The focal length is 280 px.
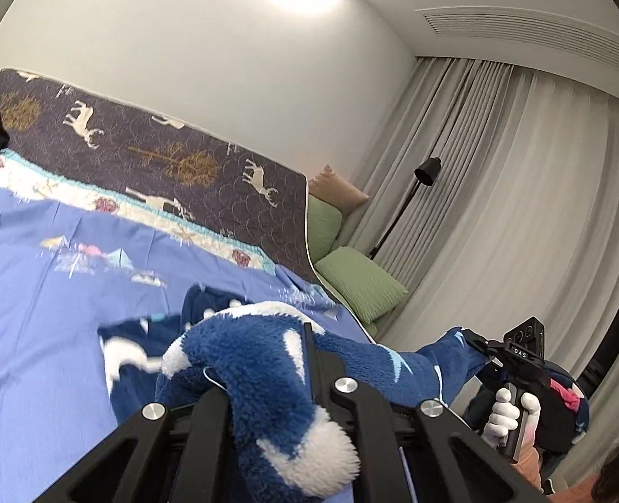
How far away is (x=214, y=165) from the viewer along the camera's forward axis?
1.266 m

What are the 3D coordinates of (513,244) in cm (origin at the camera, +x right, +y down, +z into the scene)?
(103.1, -4.8, 112.1)

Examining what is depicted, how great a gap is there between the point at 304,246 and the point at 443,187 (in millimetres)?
892

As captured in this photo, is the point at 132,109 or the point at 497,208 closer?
the point at 132,109

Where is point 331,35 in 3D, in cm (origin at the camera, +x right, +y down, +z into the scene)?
(16.6, -139.7, 138.8)

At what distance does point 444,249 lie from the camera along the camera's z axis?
141.1 centimetres

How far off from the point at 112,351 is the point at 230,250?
834 millimetres

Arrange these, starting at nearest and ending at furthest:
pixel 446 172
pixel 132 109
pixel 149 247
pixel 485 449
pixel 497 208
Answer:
1. pixel 485 449
2. pixel 149 247
3. pixel 132 109
4. pixel 497 208
5. pixel 446 172

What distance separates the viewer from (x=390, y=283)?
142.7 cm

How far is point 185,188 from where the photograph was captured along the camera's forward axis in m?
1.118

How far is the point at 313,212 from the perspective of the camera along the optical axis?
1680mm

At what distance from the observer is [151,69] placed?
99.8 centimetres

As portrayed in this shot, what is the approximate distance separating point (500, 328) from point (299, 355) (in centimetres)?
142.9

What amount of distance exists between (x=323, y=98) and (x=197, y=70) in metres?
0.809

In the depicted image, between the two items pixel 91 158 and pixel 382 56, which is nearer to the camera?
pixel 91 158

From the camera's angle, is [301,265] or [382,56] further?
[382,56]

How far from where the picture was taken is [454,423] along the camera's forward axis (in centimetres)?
6.0

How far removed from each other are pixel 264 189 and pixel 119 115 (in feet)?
2.815

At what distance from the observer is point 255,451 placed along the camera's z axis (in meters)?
0.060

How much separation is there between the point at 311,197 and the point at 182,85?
1010mm

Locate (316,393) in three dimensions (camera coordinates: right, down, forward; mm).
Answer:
(2, 43, 76)

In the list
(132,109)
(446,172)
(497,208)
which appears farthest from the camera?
(446,172)

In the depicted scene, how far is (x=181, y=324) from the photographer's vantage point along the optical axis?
394mm
